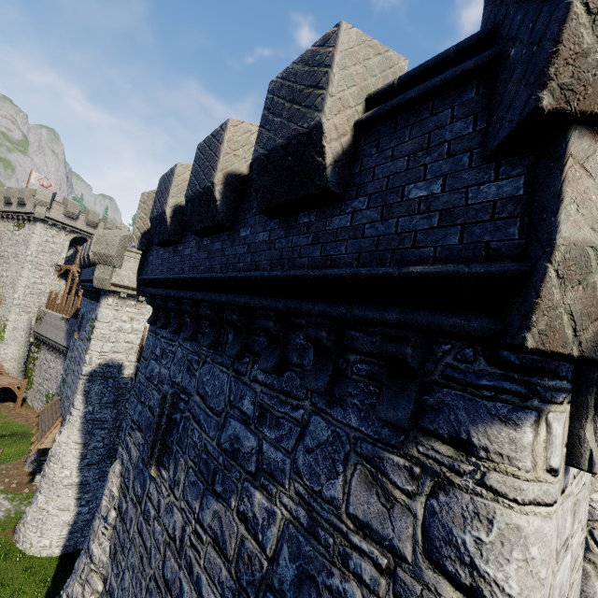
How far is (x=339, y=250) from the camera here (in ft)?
10.3

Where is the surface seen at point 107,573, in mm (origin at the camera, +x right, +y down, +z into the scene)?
(-4723, 6779, 7391)

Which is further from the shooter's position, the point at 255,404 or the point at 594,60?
the point at 255,404

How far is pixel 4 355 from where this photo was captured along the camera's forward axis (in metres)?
32.0

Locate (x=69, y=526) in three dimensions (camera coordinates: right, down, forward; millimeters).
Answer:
(-12209, 12110, 15914)

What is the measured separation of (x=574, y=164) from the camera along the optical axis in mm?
1703

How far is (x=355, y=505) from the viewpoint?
2.93 m

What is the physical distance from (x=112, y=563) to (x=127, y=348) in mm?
12712

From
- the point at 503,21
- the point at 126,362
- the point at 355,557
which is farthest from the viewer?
the point at 126,362

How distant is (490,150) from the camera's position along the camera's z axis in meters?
2.13

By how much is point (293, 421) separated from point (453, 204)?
9.86 ft

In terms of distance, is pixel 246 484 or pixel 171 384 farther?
pixel 171 384

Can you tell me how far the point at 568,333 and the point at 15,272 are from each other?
46.1 metres

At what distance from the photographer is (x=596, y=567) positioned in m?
3.78

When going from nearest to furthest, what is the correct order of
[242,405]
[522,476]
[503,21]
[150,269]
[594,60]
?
1. [594,60]
2. [522,476]
3. [503,21]
4. [242,405]
5. [150,269]

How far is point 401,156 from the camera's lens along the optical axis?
2.82 m

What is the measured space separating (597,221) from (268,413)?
12.6 ft

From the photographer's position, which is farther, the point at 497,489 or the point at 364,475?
the point at 364,475

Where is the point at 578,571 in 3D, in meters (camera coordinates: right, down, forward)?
(3.36, 3.27, 3.59)

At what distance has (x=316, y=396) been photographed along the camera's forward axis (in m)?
3.61

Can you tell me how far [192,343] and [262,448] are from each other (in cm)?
323

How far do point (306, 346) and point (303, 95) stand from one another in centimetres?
295

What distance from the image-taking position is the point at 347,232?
10.3ft
